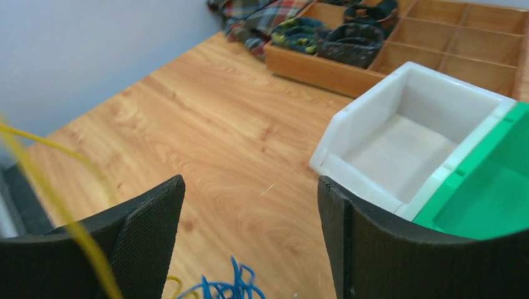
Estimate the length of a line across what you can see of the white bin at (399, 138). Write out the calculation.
Actual span ≈ 12.2 cm
Opposite edges: (366, 92), (452, 169)
Span in pixels = √((452 - 366)² + (169 - 92)²) = 115 px
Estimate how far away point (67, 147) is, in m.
0.443
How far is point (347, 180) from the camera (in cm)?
28.5
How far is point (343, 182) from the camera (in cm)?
28.9
